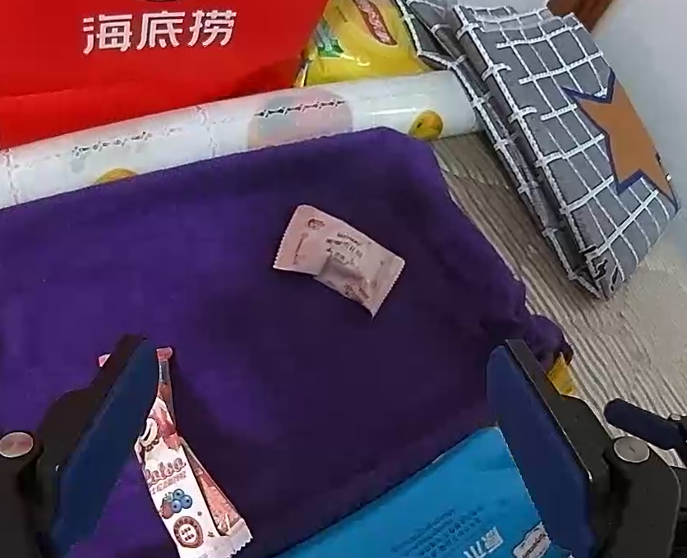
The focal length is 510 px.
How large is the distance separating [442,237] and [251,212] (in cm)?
12.9

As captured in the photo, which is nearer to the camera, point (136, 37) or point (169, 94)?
point (136, 37)

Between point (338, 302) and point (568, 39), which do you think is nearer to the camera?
point (338, 302)

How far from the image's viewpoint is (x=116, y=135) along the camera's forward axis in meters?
0.261

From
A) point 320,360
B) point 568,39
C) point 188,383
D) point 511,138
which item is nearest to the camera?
point 188,383

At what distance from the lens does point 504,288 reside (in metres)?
0.314

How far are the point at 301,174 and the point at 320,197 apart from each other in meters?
0.021

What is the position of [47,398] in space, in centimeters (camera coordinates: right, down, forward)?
(-14.8, 6.5, 22.0)

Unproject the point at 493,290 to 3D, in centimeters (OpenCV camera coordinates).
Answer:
(9.7, 0.9, 31.7)

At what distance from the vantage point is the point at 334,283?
0.308 metres

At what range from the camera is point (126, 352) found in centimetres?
9.9

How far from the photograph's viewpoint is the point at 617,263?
38.8 cm

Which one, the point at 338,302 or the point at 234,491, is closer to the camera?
the point at 234,491

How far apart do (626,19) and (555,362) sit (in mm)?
533

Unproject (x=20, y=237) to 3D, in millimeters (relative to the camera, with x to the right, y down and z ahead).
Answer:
(-177, -18, 237)

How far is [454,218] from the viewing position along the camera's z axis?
1.112 feet

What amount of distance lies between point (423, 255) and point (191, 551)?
9.37 inches

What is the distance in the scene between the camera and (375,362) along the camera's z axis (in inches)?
11.61

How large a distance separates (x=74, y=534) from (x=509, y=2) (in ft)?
2.268

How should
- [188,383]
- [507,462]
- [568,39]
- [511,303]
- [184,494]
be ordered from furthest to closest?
[568,39] > [511,303] > [188,383] > [507,462] > [184,494]

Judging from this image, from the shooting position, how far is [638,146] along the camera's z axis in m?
0.496

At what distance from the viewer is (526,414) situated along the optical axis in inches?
3.72

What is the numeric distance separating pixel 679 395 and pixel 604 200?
0.195 meters
